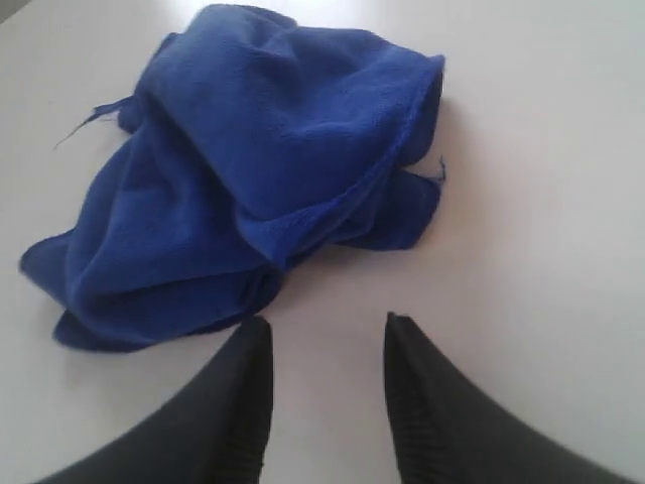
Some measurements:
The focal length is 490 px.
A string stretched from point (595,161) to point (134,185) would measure 8.7in.
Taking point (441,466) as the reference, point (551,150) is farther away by 6.1in.
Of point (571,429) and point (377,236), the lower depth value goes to point (571,429).
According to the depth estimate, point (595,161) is 9.4in from the camera.
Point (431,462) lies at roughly 3.9in from the camera.
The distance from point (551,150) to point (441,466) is 7.8in.
